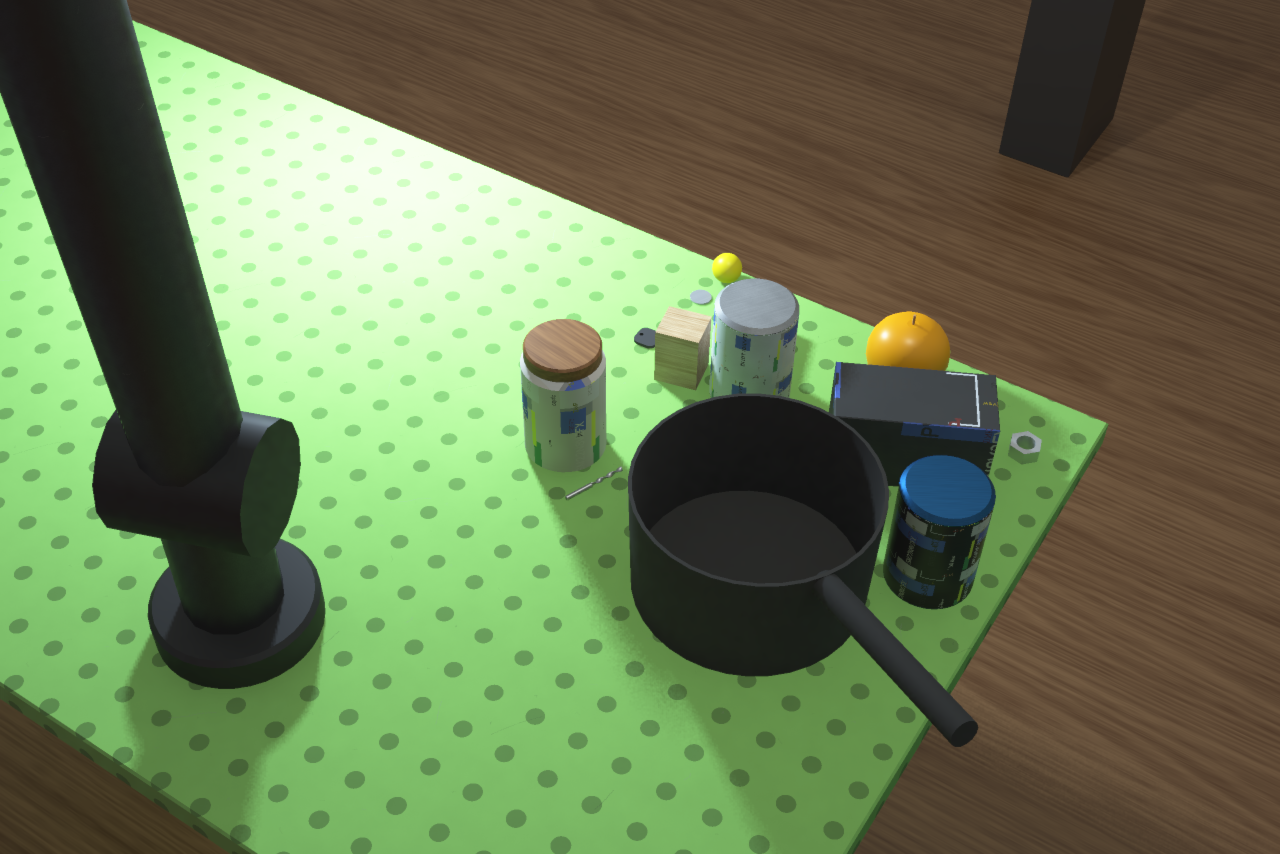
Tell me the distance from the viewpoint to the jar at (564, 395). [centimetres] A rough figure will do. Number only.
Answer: 126
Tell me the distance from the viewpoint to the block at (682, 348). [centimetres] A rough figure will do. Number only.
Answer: 138
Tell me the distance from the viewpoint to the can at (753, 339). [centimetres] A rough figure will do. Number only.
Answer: 131
